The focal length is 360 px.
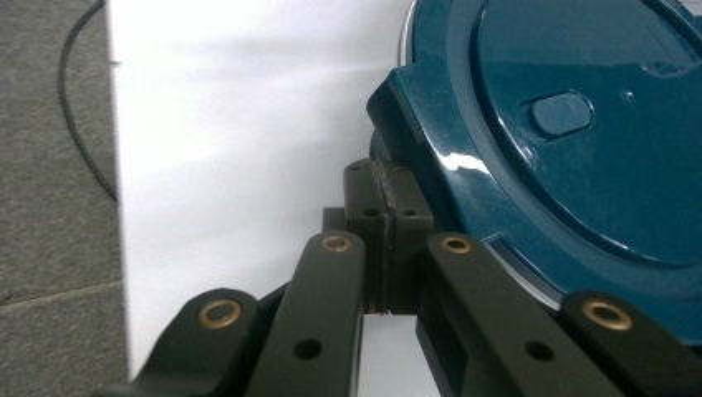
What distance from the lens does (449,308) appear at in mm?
66

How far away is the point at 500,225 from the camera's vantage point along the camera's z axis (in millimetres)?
97

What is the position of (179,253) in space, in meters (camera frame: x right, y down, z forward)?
(-0.060, 0.019, 0.126)

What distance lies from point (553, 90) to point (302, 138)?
0.095 metres

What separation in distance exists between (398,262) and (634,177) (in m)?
0.089

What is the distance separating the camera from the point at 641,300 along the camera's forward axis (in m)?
0.100

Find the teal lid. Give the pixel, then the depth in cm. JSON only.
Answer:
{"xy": [581, 139], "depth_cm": 11.5}

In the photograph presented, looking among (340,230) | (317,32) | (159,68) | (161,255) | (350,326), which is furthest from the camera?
(317,32)

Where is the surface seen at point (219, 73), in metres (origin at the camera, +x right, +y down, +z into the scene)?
(-0.056, -0.053, 0.152)

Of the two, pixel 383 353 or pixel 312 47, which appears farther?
pixel 312 47

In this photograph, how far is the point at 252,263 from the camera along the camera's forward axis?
0.429ft

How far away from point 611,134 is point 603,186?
2.2cm

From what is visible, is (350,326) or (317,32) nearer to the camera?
(350,326)

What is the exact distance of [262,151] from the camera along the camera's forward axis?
5.75 inches

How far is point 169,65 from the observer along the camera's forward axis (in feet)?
0.484

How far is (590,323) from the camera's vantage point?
0.193ft

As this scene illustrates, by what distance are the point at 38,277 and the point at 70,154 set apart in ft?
0.768

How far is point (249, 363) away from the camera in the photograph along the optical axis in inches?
2.22
